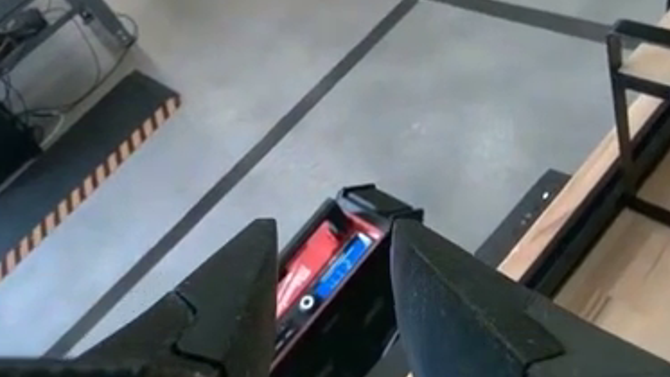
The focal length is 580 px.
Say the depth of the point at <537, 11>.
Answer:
1.88 m from the camera.
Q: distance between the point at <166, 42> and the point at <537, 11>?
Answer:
That's roughly 1.71 m.
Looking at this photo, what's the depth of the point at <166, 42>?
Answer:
Roughly 2.73 m from the viewpoint.
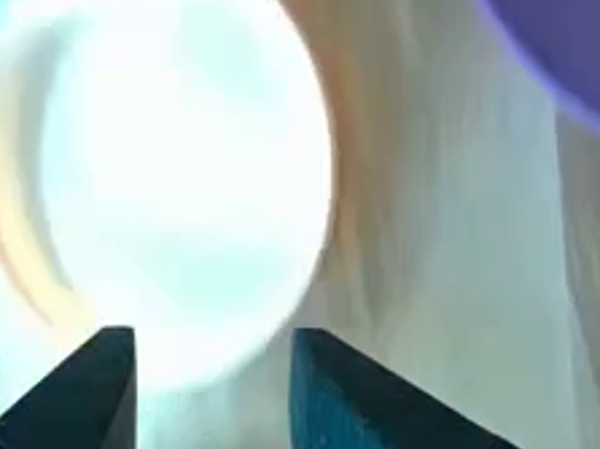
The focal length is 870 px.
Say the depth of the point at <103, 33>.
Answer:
0.38 m from the camera.
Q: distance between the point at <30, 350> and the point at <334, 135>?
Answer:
That's roughly 0.20 m.
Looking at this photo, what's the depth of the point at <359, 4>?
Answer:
Roughly 0.33 m from the viewpoint.
